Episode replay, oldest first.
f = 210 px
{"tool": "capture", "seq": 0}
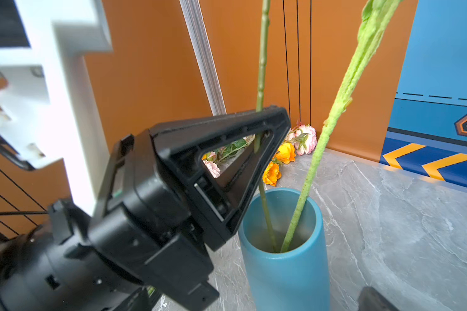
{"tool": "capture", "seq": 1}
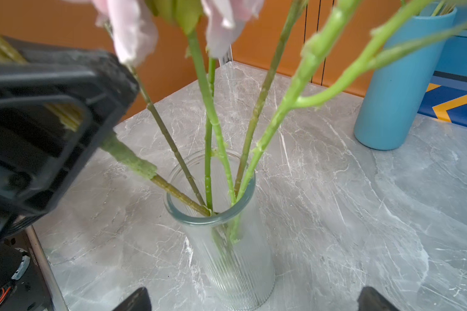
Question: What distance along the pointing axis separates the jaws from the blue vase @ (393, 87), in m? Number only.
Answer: 0.308

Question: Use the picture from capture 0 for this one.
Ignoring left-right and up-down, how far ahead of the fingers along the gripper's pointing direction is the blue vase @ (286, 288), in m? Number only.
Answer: 0.052

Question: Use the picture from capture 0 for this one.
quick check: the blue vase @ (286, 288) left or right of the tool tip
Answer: right

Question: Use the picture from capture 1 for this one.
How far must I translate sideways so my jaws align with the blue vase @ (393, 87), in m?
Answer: right: 0.234

